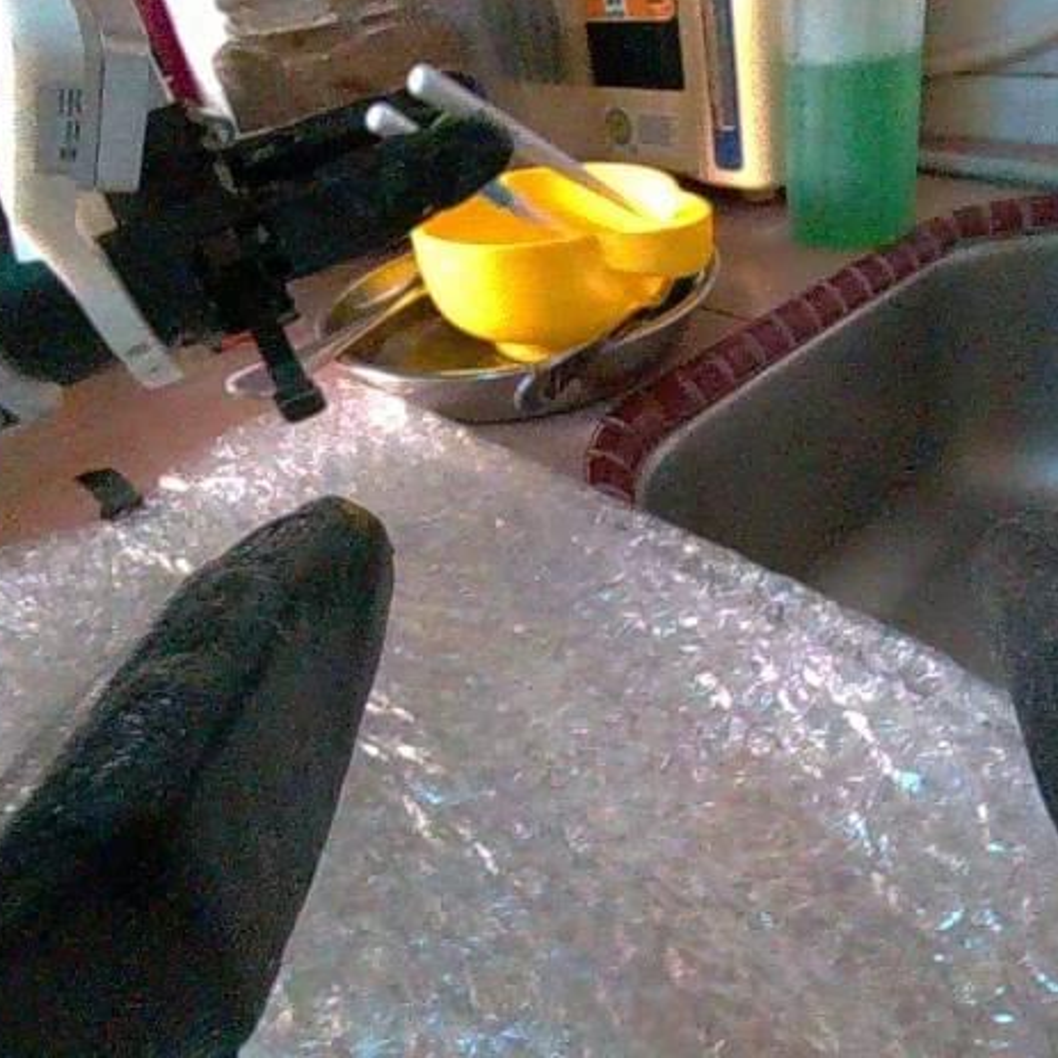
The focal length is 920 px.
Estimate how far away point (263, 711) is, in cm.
6.8
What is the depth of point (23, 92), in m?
0.184
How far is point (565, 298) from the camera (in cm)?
32.9
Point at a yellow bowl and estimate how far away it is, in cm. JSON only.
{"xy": [524, 286], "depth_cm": 32.6}
